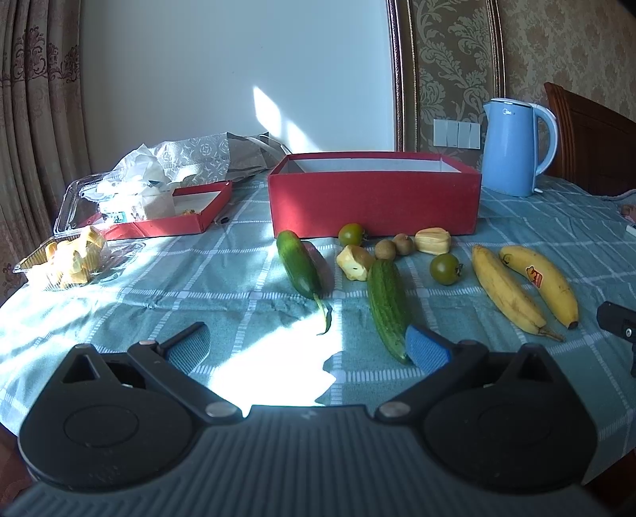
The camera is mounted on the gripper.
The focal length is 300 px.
If a robot mixed up left and right and fetched what it thought was the left one of the blue kettle located at x=511, y=169 and the thick cucumber located at x=387, y=295 in this image, which would it bring, the thick cucumber located at x=387, y=295 or the blue kettle located at x=511, y=169?
the blue kettle

To bring the thick cucumber located at x=387, y=295 toward the blue kettle located at x=511, y=169, should the gripper drag it leftward in the image?
no

